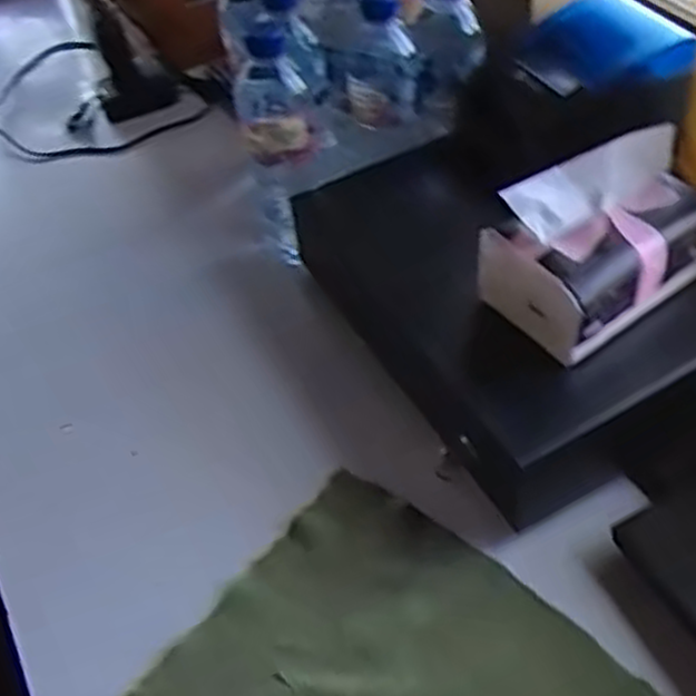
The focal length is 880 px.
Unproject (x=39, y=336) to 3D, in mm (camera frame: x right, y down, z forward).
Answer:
(-286, -12, 846)

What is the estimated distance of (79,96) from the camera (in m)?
1.06

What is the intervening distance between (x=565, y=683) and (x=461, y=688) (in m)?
0.06

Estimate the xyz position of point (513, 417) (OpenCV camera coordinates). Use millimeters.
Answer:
(116, 48, 613)

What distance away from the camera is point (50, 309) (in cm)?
85.4

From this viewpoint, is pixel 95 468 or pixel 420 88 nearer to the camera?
pixel 420 88

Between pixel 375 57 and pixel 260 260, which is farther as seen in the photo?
pixel 260 260

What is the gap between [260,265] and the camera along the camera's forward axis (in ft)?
2.74

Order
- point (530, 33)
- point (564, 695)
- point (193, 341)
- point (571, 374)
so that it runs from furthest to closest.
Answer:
point (193, 341) → point (530, 33) → point (571, 374) → point (564, 695)

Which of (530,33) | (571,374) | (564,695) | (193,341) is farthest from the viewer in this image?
(193,341)

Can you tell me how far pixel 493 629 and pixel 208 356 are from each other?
0.37 metres

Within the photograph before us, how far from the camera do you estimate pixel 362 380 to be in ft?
2.71

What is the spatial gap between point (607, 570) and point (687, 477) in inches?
3.68

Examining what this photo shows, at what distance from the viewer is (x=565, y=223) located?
22.80 inches

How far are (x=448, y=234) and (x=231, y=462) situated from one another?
311 mm

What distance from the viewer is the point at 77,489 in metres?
0.86

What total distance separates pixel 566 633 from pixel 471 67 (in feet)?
1.54

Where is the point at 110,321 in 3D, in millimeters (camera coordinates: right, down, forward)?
(-219, -26, 839)

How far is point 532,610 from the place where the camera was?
57.1cm

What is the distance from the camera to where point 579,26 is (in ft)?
2.31

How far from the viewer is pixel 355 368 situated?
0.82 m

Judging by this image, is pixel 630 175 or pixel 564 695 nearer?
pixel 564 695

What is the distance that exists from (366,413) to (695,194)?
1.229 feet
